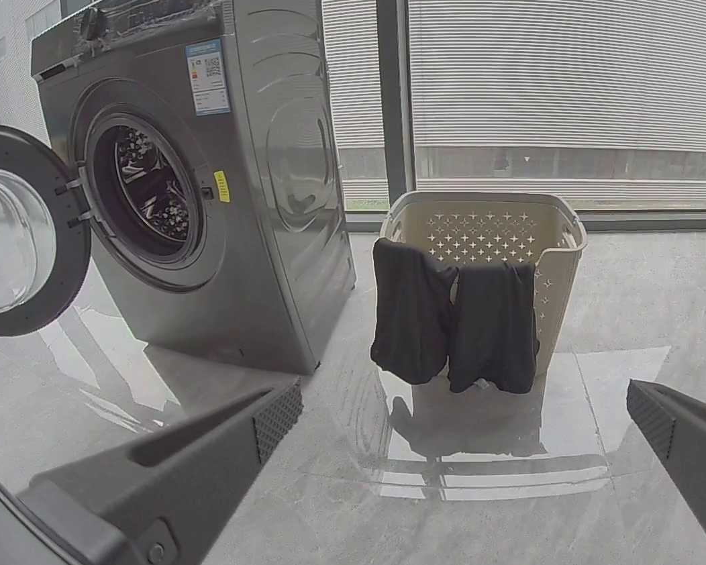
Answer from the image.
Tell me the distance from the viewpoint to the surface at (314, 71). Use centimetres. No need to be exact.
Roughly 70 cm from the viewpoint.

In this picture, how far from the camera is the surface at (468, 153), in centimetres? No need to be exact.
116 cm from the camera.

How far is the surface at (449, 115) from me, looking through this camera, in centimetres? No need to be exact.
Maybe 110 cm.

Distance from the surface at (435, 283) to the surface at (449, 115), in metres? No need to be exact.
0.80 m

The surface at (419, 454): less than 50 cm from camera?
Nope

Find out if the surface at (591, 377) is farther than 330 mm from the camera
Yep

